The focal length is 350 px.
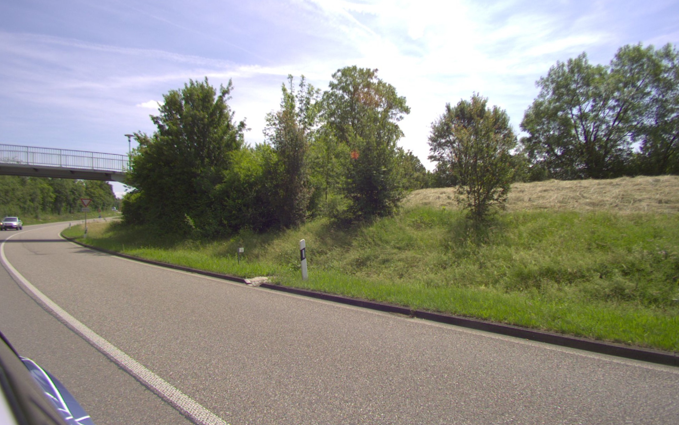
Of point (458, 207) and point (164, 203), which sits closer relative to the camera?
point (458, 207)

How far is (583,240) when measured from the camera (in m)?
7.98

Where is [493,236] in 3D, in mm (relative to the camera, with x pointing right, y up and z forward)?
(3935, -603, 9135)

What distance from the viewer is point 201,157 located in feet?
66.4

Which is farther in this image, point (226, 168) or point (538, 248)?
point (226, 168)

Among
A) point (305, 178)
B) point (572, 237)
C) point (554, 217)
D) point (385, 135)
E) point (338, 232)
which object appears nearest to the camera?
point (572, 237)

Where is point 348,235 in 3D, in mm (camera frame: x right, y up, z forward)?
(277, -746, 11752)

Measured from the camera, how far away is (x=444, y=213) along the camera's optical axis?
11.8m

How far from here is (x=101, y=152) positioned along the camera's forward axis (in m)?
27.2

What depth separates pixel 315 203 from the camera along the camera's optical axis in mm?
17438

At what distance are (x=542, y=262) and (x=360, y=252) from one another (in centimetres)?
468

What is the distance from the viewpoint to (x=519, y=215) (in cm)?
1023

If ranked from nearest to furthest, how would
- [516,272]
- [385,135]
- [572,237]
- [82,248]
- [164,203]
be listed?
[516,272], [572,237], [385,135], [82,248], [164,203]

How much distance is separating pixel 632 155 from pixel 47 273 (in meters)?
34.3

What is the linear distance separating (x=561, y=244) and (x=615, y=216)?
192 cm

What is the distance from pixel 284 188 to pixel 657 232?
12.1 metres

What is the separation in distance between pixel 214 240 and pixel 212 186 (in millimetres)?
3693

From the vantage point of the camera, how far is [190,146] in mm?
20749

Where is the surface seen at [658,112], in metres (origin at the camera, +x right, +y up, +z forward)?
(21.86, 6.64, 24.54)

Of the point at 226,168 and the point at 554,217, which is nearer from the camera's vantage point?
the point at 554,217

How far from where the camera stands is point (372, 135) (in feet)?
42.4

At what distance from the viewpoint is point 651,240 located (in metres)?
7.00

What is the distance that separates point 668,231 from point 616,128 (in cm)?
2327
